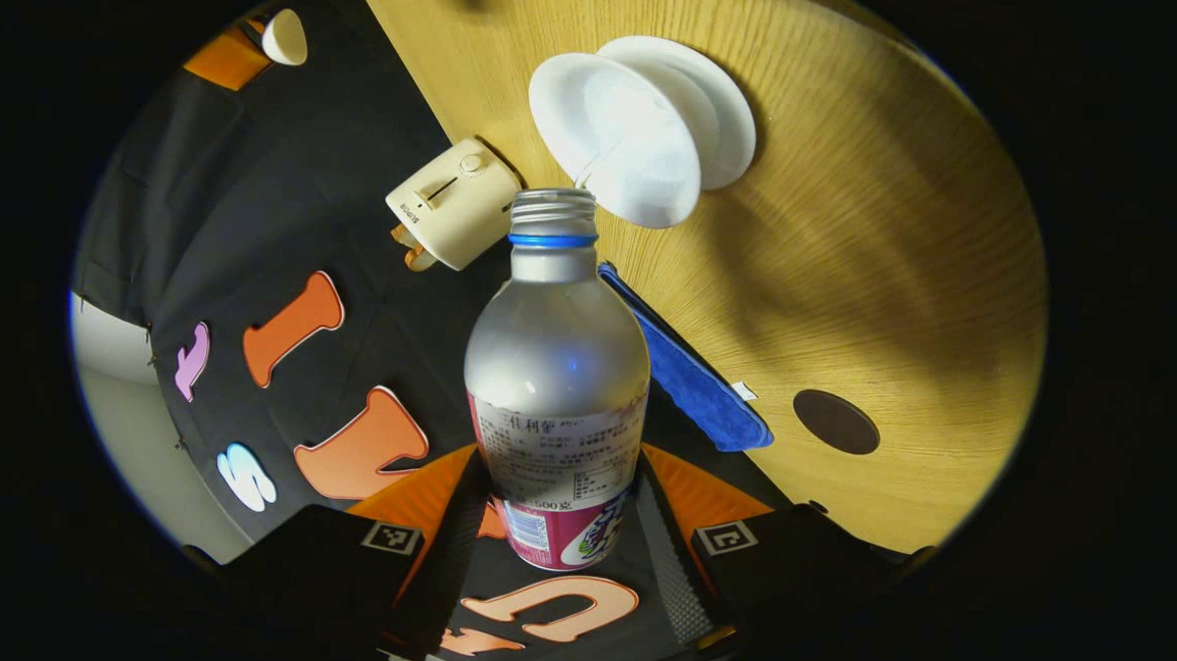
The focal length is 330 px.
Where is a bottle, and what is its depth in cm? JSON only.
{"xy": [556, 357], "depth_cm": 8.5}
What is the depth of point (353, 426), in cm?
44.7
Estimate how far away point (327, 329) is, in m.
0.475
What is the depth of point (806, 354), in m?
0.176
